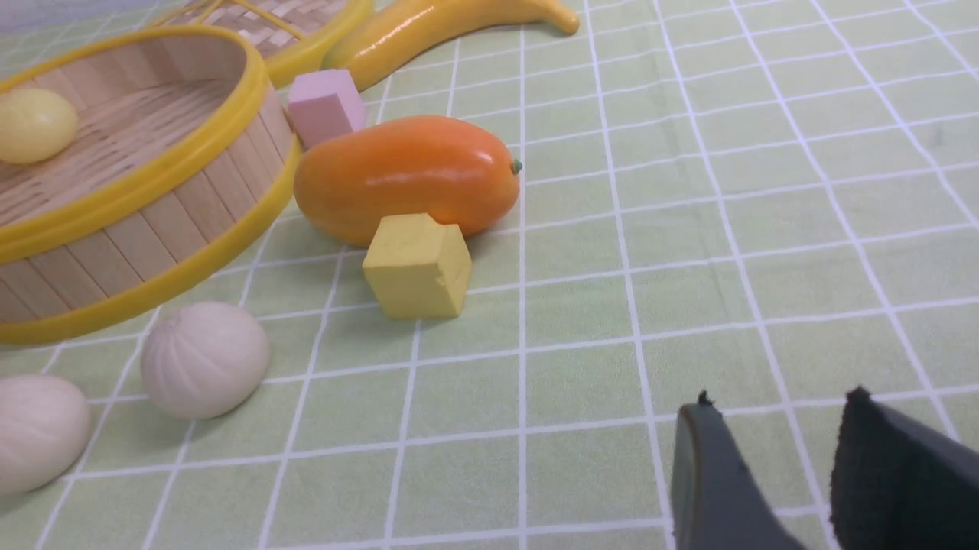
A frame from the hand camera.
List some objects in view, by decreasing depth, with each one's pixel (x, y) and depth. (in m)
1. yellow egg: [37, 124]; 0.436 m
2. pink block: [324, 105]; 0.412 m
3. round wooden basket: [184, 150]; 0.341 m
4. yellow cube block: [415, 266]; 0.292 m
5. white egg: [45, 421]; 0.289 m
6. white egg: [204, 360]; 0.283 m

